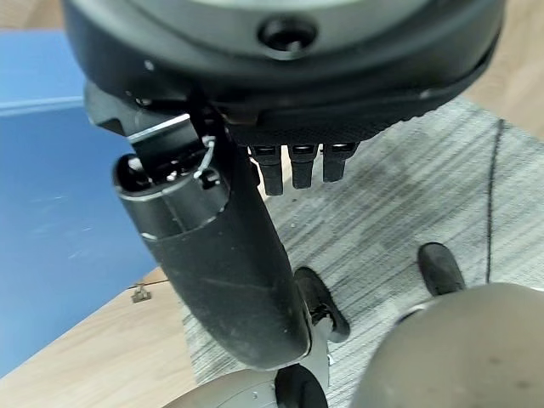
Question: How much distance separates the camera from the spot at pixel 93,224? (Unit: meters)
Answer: 0.196 m

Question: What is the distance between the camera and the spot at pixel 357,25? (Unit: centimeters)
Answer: 4.3 cm

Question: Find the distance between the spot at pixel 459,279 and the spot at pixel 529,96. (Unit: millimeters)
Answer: 394 mm

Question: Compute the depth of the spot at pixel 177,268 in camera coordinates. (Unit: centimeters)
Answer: 7.6 cm

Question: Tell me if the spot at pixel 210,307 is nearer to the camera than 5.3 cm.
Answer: no

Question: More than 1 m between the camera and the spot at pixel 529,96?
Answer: no

